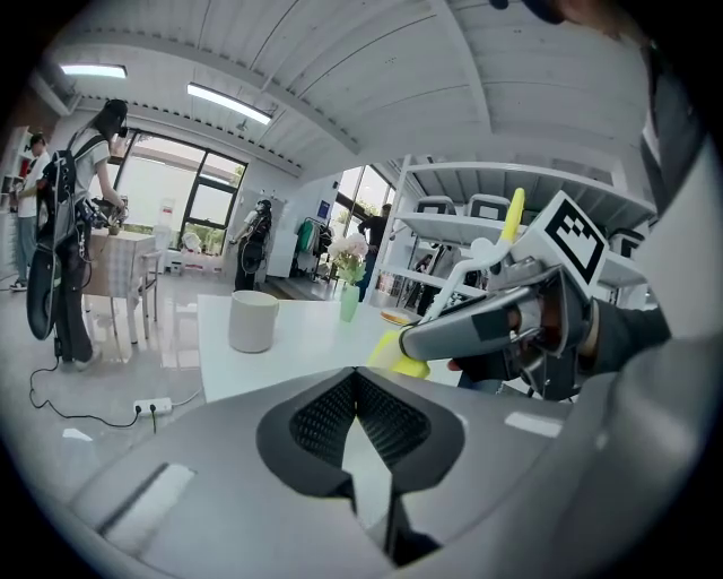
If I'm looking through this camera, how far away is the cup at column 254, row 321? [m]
0.254
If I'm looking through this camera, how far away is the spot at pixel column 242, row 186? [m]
2.797
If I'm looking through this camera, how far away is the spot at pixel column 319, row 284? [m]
4.061
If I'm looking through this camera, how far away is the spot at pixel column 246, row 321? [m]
0.249
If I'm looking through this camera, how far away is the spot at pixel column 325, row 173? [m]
3.016
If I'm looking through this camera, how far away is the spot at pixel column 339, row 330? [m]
0.484
